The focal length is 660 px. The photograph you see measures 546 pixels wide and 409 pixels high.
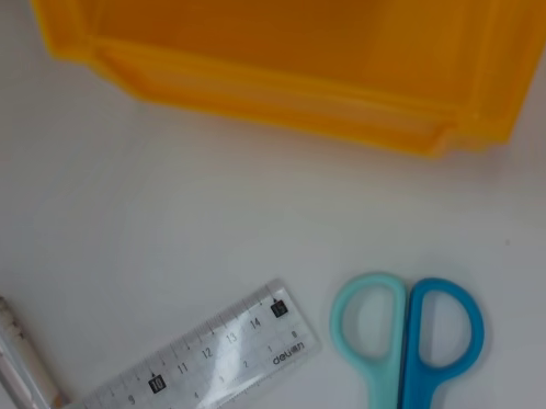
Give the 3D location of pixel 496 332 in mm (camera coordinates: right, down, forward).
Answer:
(79, 45, 233)

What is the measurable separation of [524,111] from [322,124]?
0.08m

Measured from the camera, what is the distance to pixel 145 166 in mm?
262

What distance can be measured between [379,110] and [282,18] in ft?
0.28

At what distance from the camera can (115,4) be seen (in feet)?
0.70

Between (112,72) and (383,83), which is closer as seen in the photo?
(112,72)

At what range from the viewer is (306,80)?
193 millimetres

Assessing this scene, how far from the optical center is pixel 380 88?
25.2 centimetres

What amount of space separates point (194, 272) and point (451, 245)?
96mm

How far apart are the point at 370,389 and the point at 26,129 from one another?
0.549ft

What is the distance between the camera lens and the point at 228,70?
0.646ft

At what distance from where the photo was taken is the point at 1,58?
0.916 ft

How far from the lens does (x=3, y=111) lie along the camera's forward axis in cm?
27.5

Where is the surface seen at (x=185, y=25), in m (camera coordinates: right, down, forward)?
(-0.035, -0.072, 0.267)

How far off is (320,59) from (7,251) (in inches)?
5.60

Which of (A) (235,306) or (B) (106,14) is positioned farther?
(A) (235,306)

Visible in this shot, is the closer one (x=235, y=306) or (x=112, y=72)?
(x=112, y=72)

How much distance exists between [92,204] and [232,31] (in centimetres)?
8.8

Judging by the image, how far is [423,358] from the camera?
9.28 inches

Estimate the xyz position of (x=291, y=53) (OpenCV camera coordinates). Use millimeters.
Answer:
(7, -59, 260)

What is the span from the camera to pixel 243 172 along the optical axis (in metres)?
0.26
